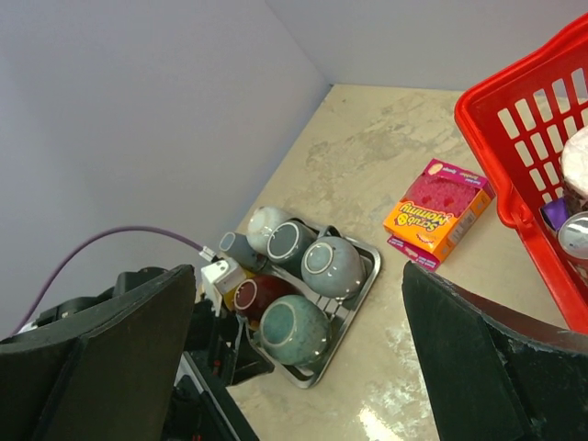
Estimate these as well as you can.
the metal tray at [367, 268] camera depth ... 603 millimeters
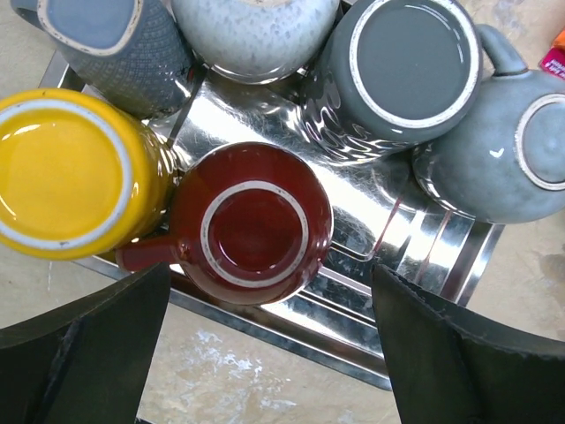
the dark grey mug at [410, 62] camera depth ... 174 millimeters
